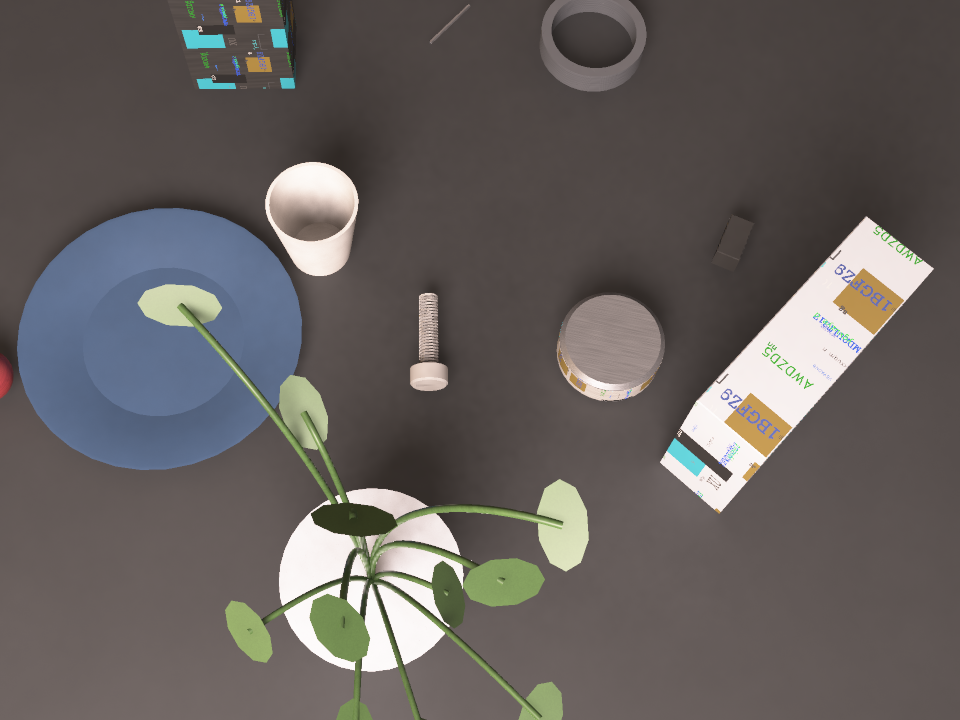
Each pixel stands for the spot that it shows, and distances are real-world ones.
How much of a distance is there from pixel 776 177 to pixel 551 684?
55.9 cm

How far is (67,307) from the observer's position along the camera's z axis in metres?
1.06

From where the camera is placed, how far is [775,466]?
1044mm

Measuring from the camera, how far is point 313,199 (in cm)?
107.2

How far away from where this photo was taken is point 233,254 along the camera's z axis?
107.9 cm

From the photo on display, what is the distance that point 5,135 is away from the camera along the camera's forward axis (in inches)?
44.29

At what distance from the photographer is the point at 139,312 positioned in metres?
1.07

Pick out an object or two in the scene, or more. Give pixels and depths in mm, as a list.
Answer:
- bolt (428, 343): 1047 mm

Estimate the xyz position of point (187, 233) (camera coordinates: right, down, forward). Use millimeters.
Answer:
(-244, -105, 1084)

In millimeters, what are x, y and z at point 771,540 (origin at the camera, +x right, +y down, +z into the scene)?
(229, 142, 1023)

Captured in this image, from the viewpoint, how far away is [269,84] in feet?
3.75

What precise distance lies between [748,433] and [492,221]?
0.33m

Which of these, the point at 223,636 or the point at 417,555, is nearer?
the point at 417,555

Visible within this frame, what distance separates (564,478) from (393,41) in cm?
43.1

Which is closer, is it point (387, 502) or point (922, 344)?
point (387, 502)

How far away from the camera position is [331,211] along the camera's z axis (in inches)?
42.67

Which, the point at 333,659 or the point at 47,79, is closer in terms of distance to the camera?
the point at 333,659

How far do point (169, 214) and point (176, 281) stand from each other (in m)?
0.06
